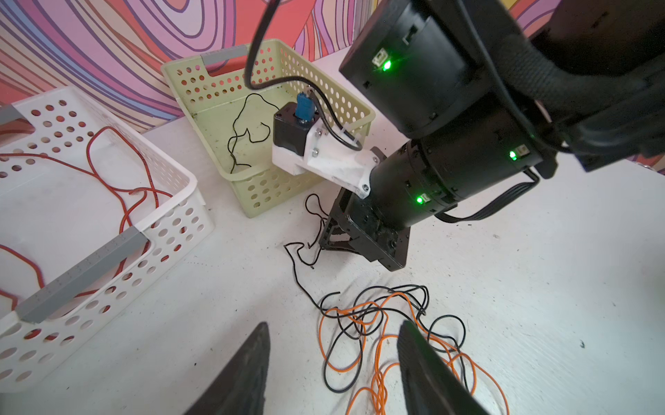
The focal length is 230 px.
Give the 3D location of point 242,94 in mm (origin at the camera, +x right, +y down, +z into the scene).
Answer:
(-184, -205, 463)

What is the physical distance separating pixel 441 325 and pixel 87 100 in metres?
0.507

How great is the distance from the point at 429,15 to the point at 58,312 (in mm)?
311

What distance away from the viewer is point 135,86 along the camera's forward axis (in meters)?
0.394

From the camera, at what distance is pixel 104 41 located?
0.345 m

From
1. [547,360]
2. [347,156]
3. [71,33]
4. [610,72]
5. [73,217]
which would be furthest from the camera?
[71,33]

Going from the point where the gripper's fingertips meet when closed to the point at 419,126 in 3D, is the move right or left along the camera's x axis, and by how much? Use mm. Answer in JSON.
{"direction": "right", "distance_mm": 49}

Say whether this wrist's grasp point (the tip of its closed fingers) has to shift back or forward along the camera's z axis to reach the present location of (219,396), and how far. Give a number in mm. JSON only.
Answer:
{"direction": "back", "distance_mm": 35}

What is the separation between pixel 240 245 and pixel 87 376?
0.161 meters

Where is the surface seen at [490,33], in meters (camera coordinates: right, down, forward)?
(0.069, -0.070, 0.102)

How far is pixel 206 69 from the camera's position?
410mm

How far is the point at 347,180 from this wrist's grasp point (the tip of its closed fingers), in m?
0.117

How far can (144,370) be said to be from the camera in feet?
0.684

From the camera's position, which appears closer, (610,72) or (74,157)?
(610,72)

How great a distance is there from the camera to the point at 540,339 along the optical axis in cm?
23.5

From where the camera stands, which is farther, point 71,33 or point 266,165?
point 71,33

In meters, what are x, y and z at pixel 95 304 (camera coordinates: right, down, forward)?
(-0.212, 0.083, 0.205)

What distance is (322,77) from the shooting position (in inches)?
14.75

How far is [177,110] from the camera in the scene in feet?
1.495

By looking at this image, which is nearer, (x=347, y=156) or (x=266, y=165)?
(x=347, y=156)

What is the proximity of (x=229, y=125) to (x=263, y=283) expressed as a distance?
286mm

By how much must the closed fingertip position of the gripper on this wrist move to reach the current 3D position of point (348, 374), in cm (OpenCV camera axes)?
(1.3, 9.6, 11.9)

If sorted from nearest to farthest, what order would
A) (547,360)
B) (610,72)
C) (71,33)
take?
(610,72)
(547,360)
(71,33)

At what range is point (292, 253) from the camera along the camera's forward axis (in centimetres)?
28.0

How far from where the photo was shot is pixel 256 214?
0.996 feet

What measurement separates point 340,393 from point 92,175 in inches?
16.22

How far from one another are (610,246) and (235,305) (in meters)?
0.468
